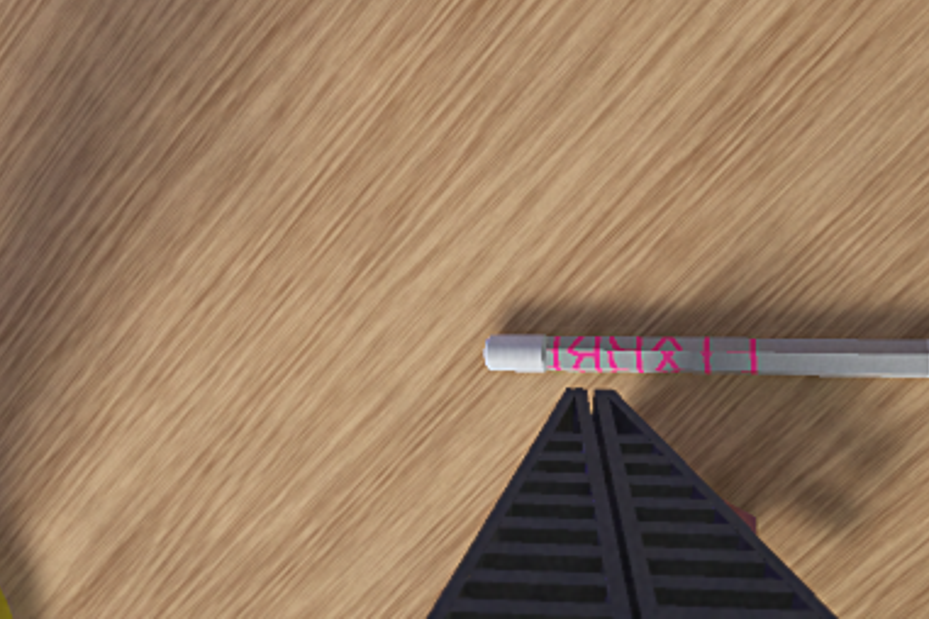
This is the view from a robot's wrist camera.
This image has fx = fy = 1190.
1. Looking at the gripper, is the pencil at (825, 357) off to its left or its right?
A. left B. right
B
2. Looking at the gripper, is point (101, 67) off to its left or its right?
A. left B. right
A
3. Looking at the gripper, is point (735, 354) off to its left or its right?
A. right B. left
A
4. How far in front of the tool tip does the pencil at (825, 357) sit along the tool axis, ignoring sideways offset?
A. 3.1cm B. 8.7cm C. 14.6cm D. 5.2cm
B
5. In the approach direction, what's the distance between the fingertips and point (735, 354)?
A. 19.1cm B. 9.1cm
B
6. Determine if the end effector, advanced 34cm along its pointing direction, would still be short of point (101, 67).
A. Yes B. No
B
